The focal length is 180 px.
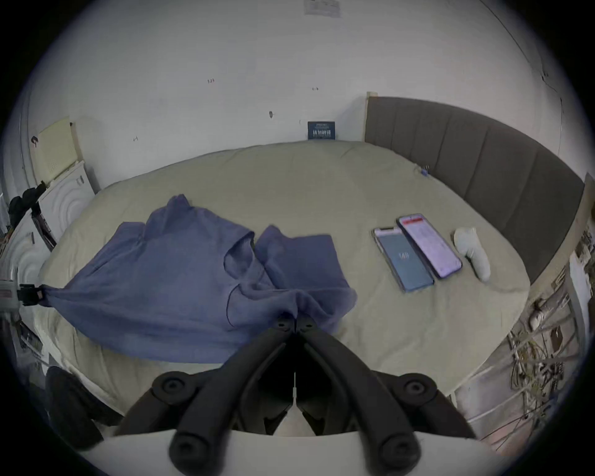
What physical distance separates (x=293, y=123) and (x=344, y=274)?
1020 mm

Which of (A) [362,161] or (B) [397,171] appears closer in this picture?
(B) [397,171]

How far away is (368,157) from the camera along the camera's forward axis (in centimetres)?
63.1

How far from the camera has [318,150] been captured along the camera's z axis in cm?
75.2

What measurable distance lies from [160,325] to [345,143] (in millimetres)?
1032

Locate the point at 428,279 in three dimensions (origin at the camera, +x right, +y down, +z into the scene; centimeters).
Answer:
(21.6, 6.8, 23.4)

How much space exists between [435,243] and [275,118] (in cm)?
103.7

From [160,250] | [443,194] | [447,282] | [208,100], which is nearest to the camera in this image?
[447,282]

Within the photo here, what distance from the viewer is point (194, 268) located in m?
0.238

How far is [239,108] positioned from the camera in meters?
0.820

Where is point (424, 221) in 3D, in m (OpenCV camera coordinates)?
(0.285, -0.037, 0.329)

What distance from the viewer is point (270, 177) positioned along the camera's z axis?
51.7cm

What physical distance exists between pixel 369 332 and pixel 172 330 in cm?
24.6

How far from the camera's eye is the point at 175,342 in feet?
0.511

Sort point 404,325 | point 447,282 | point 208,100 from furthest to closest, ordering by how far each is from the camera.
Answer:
1. point 208,100
2. point 447,282
3. point 404,325

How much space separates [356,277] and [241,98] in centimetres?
110.1

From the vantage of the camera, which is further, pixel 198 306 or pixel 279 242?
pixel 279 242

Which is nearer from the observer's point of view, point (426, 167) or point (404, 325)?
point (404, 325)

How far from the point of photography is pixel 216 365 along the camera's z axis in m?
0.149

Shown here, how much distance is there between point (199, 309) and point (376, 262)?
10.62 inches

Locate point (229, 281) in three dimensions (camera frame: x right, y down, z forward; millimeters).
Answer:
(-91, 58, 218)

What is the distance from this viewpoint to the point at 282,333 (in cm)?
8.4

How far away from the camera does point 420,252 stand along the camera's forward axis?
27.4cm
